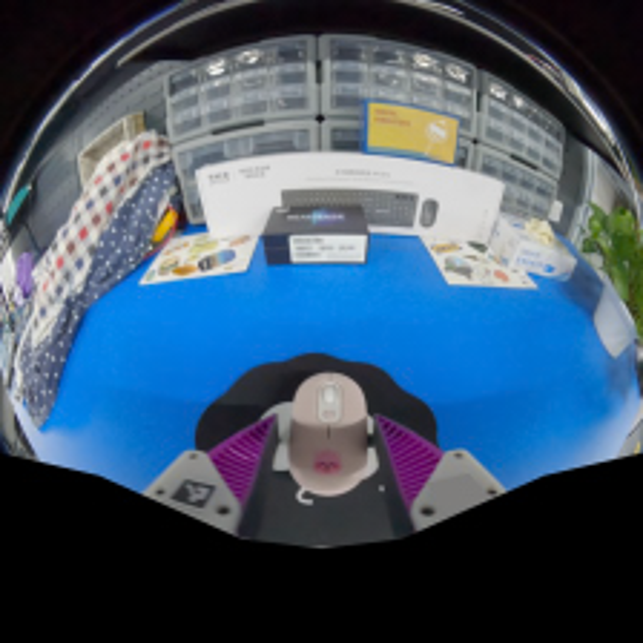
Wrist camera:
depth of point (x=371, y=368): 23.7 centimeters.
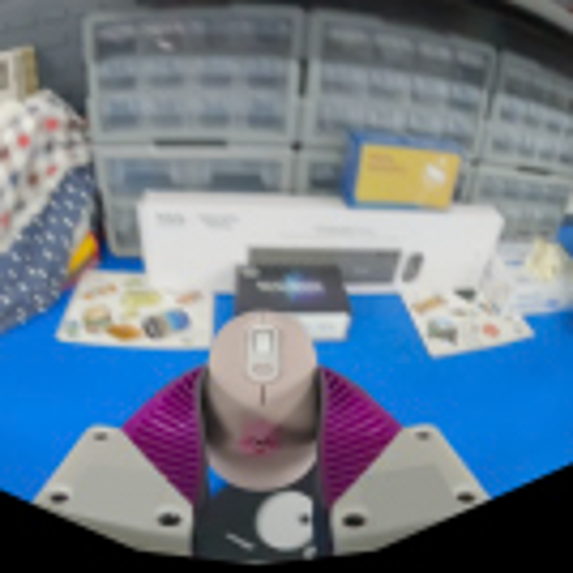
depth of point (x=463, y=237): 52.7 centimeters.
